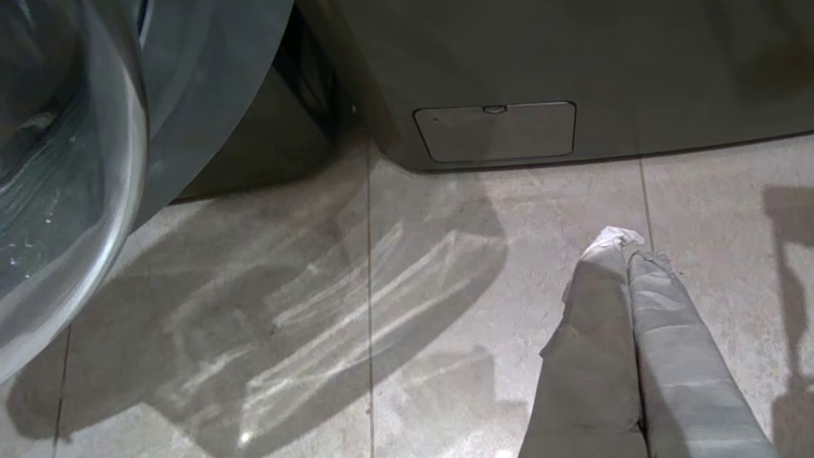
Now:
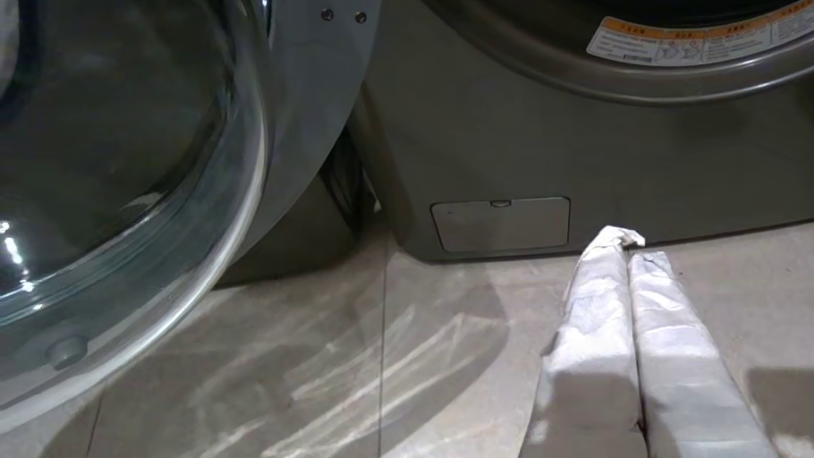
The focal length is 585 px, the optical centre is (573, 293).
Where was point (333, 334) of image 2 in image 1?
[314, 253]
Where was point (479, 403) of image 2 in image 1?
[475, 331]
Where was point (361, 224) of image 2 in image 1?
[338, 127]
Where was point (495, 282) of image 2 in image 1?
[491, 195]
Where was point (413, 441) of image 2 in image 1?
[407, 370]
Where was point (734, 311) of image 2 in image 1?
[756, 230]
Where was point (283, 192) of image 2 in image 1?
[218, 115]
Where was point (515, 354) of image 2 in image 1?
[515, 277]
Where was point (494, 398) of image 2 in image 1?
[492, 325]
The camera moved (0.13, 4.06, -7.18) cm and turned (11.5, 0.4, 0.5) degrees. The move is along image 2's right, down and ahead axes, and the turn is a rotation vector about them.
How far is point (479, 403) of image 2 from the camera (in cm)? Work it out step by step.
In image 1: (475, 331)
Lens distortion: small
Corrected for the turn = (475, 331) rotated by (-11.5, -0.4, -0.5) degrees = (468, 453)
Disparity in y = 453 - 403 = 50 px
Pixels from centre = 453 - 293 = 160 px
Depth = (focal length * move down - pixels from centre * move ahead) / disparity = (585 * 4.06 - 160 * (-7.18)) / 50 = (2375.1 - (-1148.8)) / 50 = 3523.9 / 50 = 70.5 cm
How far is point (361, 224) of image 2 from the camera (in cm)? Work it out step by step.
In image 1: (338, 127)
Lens distortion: small
Corrected for the turn = (338, 127) rotated by (-11.5, -0.4, -0.5) degrees = (341, 250)
Disparity in y = 250 - 224 = 26 px
Pixels from centre = 250 - 293 = -43 px
Depth = (focal length * move down - pixels from centre * move ahead) / disparity = (585 * 4.06 - (-43) * (-7.18)) / 26 = (2375.1 - 308.74) / 26 = 2066.36 / 26 = 79.5 cm
